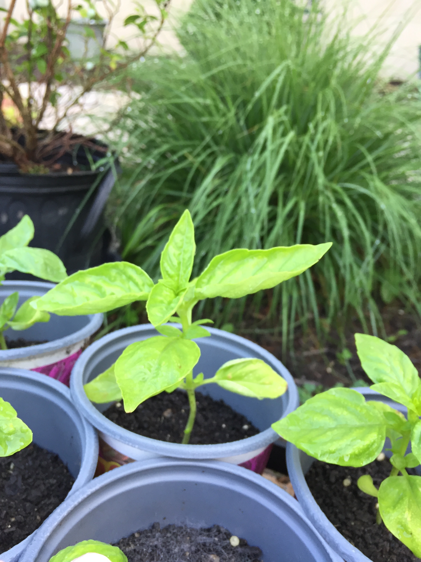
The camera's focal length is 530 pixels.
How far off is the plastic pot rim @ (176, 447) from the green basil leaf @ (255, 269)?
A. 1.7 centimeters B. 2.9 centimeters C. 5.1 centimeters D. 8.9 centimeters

D

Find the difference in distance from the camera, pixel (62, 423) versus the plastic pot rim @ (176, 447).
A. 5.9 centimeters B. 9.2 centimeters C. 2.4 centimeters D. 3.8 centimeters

D

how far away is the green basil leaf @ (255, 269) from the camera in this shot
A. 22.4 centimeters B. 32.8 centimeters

A

